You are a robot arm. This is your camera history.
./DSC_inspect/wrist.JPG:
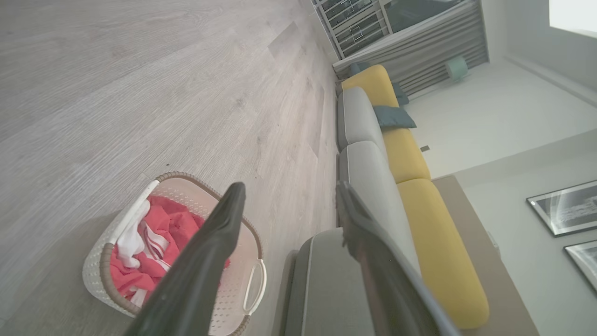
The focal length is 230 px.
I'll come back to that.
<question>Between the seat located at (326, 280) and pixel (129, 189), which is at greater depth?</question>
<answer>seat located at (326, 280)</answer>
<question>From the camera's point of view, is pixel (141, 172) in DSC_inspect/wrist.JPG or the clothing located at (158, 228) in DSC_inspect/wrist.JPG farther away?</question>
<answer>pixel (141, 172) in DSC_inspect/wrist.JPG</answer>
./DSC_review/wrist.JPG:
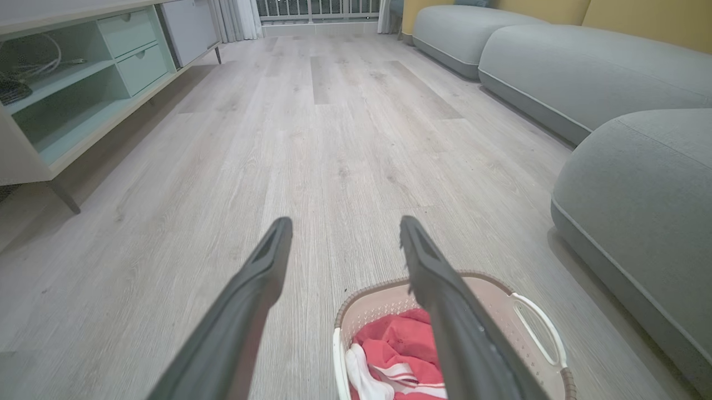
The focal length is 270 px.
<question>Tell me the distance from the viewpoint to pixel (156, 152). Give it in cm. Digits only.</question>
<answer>116.1</answer>
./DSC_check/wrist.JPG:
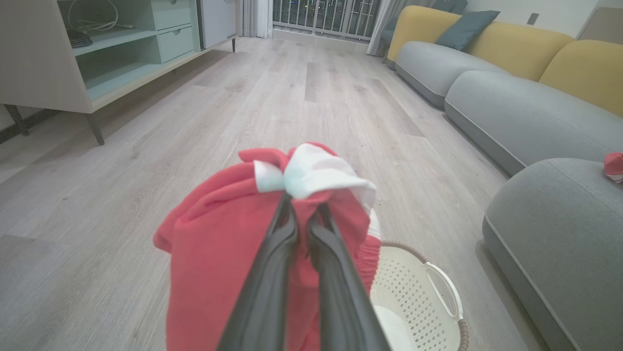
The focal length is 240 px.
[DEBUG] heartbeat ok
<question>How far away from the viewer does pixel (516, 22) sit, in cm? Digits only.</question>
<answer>233.4</answer>
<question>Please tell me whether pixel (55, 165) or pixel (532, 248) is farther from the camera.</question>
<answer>pixel (55, 165)</answer>
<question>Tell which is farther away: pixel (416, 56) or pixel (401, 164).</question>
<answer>pixel (416, 56)</answer>
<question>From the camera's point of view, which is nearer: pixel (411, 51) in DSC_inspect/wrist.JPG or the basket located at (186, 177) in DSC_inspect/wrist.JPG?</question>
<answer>basket located at (186, 177) in DSC_inspect/wrist.JPG</answer>
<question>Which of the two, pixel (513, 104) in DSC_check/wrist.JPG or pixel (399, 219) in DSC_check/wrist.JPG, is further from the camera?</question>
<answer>pixel (513, 104) in DSC_check/wrist.JPG</answer>
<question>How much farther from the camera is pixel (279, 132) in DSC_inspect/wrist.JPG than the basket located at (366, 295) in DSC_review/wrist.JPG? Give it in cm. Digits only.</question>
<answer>75.7</answer>
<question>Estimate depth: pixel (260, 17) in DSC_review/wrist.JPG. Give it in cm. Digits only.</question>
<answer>362.0</answer>
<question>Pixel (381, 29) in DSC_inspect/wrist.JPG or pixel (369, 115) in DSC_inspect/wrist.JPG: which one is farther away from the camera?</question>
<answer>pixel (381, 29) in DSC_inspect/wrist.JPG</answer>
